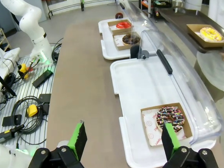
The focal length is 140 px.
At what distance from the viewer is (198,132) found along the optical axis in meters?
0.241

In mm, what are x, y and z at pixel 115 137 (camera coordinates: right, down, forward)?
(11, 170, 433)

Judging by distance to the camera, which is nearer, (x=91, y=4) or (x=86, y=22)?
(x=86, y=22)

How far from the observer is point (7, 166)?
0.334 meters

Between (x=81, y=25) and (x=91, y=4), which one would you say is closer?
(x=81, y=25)

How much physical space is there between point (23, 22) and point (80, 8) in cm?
371.2

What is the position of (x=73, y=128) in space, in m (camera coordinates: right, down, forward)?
(-0.134, 0.155, 0.465)

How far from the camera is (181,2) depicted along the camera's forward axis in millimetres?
2736

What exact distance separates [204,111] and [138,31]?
418 mm

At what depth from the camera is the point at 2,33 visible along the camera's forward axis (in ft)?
8.493

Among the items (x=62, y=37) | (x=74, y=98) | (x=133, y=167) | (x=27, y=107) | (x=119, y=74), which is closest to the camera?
(x=133, y=167)

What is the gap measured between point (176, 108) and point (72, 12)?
4.104m

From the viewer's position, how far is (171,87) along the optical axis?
1.742 ft

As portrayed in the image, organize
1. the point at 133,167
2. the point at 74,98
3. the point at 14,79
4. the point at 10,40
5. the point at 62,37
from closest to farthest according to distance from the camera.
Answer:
the point at 133,167, the point at 74,98, the point at 14,79, the point at 62,37, the point at 10,40

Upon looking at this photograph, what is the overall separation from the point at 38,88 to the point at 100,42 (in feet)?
1.547

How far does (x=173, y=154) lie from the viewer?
8.7cm

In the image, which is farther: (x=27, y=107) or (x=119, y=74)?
(x=27, y=107)

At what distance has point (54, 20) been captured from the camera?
11.200ft

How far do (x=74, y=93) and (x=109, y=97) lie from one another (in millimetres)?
148

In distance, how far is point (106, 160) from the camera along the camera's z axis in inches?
15.18

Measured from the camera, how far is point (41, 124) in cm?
64.4

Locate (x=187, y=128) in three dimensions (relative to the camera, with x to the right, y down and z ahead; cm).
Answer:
(23.8, 14.0, 39.0)

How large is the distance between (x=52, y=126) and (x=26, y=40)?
132.01 inches
